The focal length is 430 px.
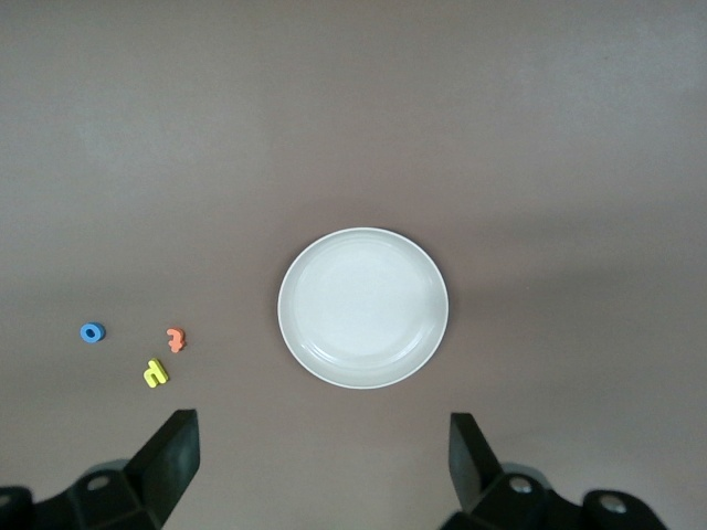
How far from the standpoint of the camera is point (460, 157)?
0.479m

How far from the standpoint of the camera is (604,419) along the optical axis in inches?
21.86

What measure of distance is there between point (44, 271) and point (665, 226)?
0.741m

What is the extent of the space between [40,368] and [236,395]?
0.253 meters

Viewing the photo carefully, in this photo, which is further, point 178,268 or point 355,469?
point 355,469

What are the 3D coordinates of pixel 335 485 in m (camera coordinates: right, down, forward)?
(-0.029, 0.299, 0.582)

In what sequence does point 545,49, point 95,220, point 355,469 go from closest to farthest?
point 545,49, point 95,220, point 355,469

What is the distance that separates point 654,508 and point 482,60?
634 millimetres

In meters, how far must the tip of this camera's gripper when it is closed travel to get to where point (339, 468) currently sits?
0.464

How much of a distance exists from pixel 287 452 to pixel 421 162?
0.411 meters

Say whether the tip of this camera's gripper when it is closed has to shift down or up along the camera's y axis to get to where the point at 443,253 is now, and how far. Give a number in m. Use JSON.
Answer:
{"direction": "up", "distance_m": 0.075}

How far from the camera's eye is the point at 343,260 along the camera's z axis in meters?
0.504

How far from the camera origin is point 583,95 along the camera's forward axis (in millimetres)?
464

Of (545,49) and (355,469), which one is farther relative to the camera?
(355,469)

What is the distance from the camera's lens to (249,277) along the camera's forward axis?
512 mm

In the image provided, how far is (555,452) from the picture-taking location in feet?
1.862

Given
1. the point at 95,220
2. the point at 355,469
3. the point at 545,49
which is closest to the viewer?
the point at 545,49

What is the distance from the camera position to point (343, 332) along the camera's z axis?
0.525 metres

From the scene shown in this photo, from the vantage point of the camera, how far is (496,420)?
55.7cm

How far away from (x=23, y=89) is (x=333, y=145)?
0.342m

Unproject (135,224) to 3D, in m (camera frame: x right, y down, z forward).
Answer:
(-0.258, -0.049, 0.497)

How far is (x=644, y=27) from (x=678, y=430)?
0.497 m

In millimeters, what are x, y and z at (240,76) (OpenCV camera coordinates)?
(-125, -205, 459)

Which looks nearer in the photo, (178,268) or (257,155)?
(257,155)

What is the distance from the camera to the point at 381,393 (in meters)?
0.549

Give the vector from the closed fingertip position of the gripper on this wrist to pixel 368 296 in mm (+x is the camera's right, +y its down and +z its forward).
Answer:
(25, -24, 351)

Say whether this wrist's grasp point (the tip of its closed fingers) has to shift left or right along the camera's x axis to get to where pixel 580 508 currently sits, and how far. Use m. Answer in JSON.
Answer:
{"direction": "right", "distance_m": 0.064}
